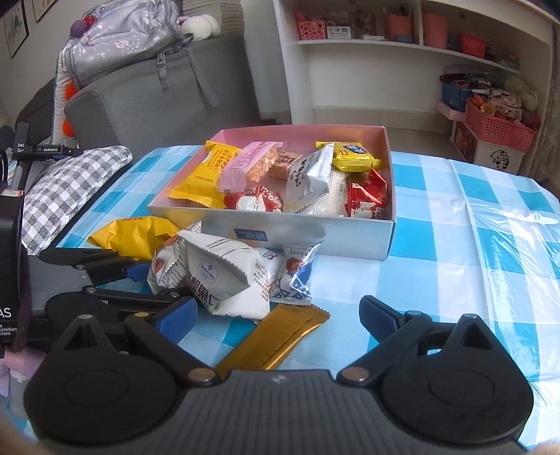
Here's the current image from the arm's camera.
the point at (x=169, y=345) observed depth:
6.8 cm
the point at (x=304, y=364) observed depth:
16.7 cm
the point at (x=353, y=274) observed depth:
21.3 cm
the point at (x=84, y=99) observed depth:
39.1 cm
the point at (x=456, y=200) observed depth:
25.6 cm
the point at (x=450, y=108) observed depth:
81.7 cm
